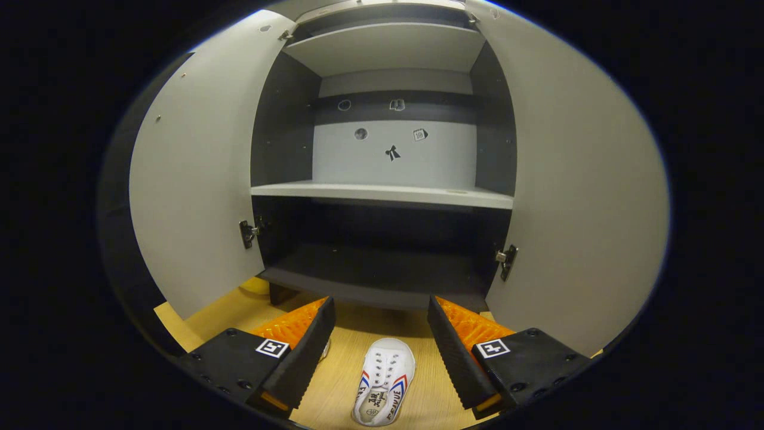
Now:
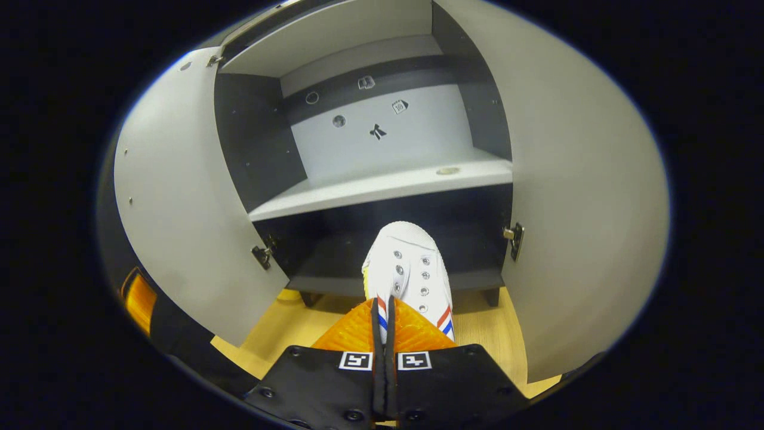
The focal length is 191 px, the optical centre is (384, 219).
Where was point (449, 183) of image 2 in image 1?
[457, 199]
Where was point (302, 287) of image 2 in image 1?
[275, 278]
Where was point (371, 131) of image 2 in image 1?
[387, 151]
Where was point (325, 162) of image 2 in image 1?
[334, 168]
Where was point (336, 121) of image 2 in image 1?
[358, 133]
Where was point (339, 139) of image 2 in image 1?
[356, 150]
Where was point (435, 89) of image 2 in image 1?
[455, 126]
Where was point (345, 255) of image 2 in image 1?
[327, 262]
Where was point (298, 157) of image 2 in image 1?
[310, 156]
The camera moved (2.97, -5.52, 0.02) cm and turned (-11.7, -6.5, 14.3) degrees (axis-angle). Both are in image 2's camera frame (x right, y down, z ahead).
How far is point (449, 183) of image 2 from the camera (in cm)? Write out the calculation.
Match in image 1: (457, 199)
Lens distortion: too large to triangulate
Depth by eye ≈ 21.9 cm
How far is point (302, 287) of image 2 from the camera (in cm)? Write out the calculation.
Match in image 1: (275, 278)
Lens distortion: too large to triangulate
Depth by eye ≈ 35.0 cm
